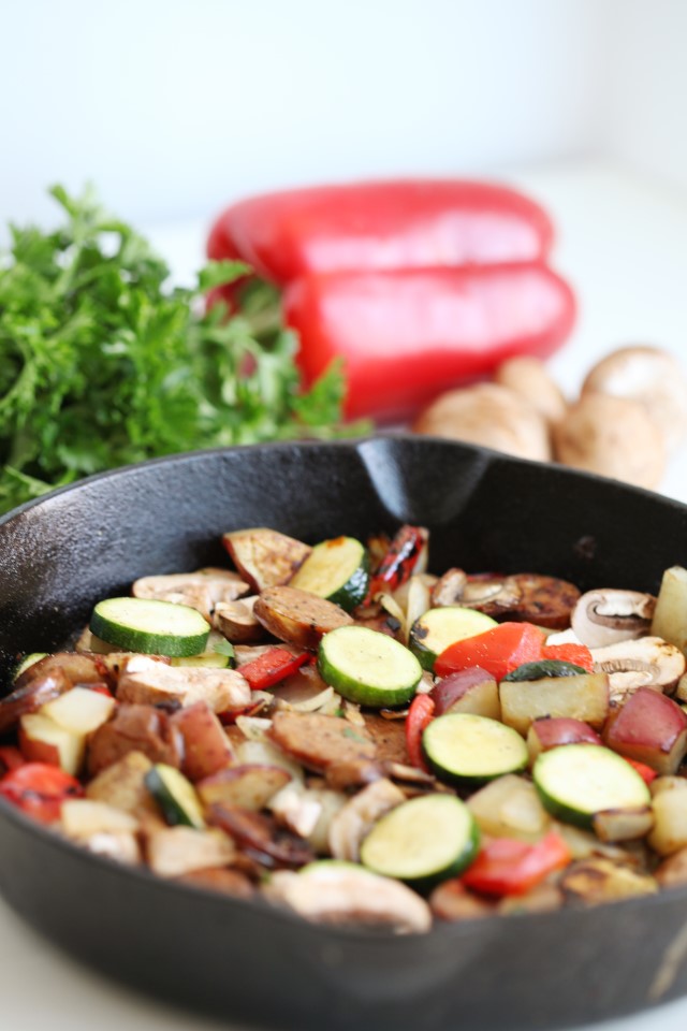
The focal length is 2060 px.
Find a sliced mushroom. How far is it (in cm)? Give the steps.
Location: (349, 899)
Endpoints: (267, 884), (430, 914)
Size in pixels = √((430 - 267)² + (914 - 884)²) = 166 px
Real size ≈ 4.1 cm
Depth = focal length · real size / size in pixels = 2060 · 4.1 / 166 = 50.9 cm
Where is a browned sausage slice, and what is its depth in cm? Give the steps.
Location: (321, 739)
Endpoints: (272, 728), (375, 750)
Size in pixels = √((375 - 272)² + (750 - 728)²) = 105 px
Real size ≈ 2.9 cm
Depth = focal length · real size / size in pixels = 2060 · 2.9 / 105 = 56.9 cm
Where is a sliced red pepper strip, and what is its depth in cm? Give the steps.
Location: (515, 865)
Endpoints: (462, 881), (569, 850)
Size in pixels = √((569 - 462)² + (881 - 850)²) = 111 px
Real size ≈ 2.8 cm
Depth = focal length · real size / size in pixels = 2060 · 2.8 / 111 = 52.0 cm
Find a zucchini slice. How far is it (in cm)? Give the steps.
Location: (150, 626)
Endpoints: (90, 618), (207, 635)
Size in pixels = √((207 - 90)² + (635 - 618)²) = 118 px
Real size ≈ 3.6 cm
Depth = focal length · real size / size in pixels = 2060 · 3.6 / 118 = 62.8 cm
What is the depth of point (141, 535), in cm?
66.8
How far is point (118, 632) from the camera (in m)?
0.620
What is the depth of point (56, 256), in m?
0.857
